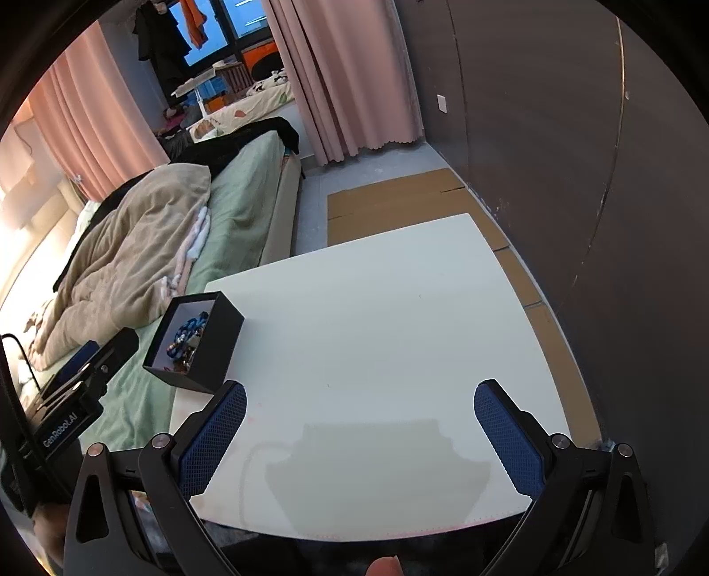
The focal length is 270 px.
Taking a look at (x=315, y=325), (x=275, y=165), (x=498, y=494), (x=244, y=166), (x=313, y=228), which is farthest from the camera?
(x=313, y=228)

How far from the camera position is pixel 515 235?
843mm

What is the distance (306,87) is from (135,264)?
4.397 ft

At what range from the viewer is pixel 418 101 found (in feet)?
4.318

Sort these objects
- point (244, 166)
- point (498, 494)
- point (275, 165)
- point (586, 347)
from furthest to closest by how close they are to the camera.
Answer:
point (275, 165)
point (244, 166)
point (586, 347)
point (498, 494)

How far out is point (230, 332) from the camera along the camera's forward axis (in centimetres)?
32.4

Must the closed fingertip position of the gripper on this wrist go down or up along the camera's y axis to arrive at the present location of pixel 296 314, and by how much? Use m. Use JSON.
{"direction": "up", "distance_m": 0.025}

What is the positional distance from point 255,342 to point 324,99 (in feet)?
4.932

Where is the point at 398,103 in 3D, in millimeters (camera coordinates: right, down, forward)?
(236, -1181, 1265)

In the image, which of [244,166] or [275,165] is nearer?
[244,166]

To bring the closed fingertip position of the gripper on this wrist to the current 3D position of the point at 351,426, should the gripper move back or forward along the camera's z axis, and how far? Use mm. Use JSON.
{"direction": "forward", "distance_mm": 107}

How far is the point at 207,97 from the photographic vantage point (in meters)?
1.572

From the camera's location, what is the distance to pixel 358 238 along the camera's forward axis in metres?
1.111

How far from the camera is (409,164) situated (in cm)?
141.3

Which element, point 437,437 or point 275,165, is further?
point 275,165

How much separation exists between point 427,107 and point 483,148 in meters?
0.682

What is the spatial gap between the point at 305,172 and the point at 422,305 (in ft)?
5.497

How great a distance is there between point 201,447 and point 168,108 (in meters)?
2.921

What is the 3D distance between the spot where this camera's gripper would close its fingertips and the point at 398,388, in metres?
0.132

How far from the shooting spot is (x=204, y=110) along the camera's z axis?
4.193 ft

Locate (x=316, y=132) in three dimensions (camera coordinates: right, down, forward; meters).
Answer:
(-0.250, -1.028, 1.373)

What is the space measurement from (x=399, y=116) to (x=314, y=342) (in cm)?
159.8

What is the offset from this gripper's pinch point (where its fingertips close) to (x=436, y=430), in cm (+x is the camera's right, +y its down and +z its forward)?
(6.7, 7.3, 8.5)

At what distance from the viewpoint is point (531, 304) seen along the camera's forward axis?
0.721 metres

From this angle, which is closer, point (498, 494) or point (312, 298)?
point (498, 494)

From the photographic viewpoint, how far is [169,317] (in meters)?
0.326

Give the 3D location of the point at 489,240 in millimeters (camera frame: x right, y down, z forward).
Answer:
(492, -243, 918)
